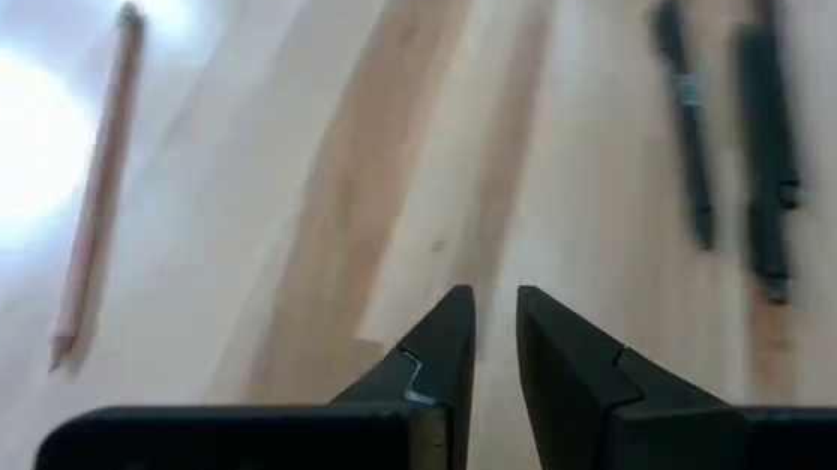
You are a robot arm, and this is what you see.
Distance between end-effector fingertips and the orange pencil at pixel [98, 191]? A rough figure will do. 18 cm
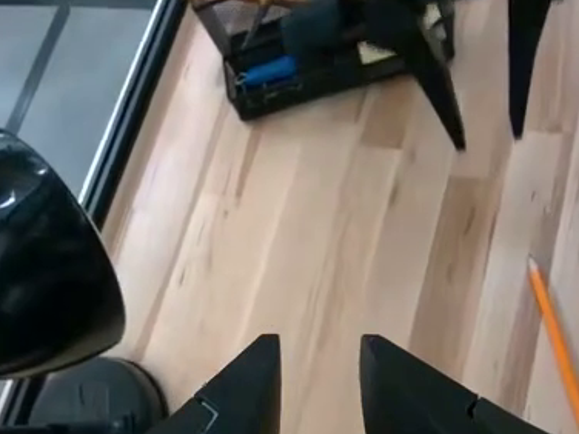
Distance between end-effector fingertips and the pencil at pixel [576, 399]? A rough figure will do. 30 cm
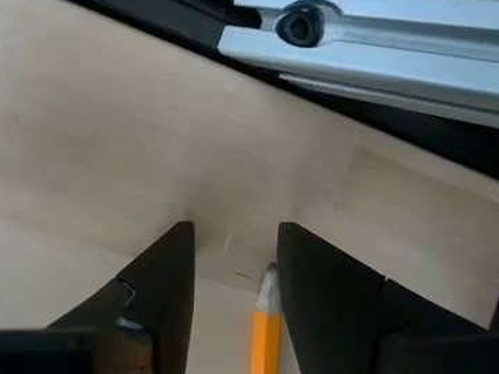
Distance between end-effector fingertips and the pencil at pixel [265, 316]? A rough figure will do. 2 cm
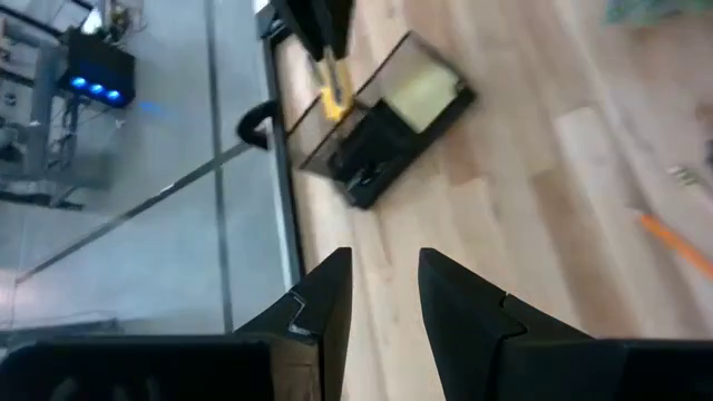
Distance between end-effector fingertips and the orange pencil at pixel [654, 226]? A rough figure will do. 32 cm
